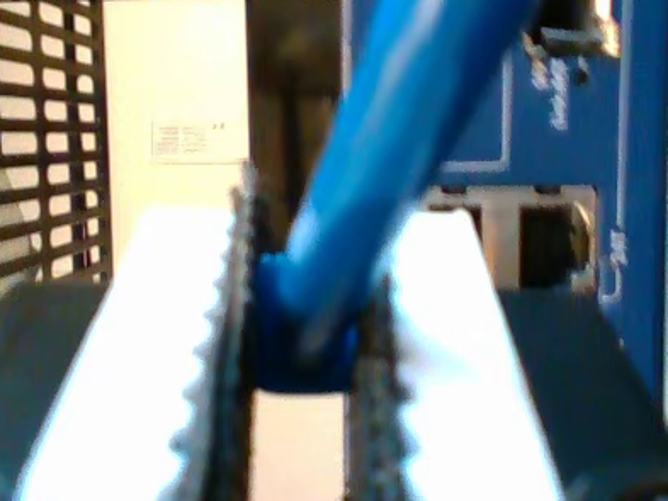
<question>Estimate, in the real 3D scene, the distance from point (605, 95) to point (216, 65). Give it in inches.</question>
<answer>~81.6 inches.</answer>
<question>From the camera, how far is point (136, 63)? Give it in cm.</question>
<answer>~215.5 centimetres.</answer>
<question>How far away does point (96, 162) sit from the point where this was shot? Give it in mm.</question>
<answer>~537 millimetres.</answer>
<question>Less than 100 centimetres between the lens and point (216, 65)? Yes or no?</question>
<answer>No.</answer>
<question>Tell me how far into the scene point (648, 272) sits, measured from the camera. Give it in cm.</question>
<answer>~14.1 centimetres.</answer>
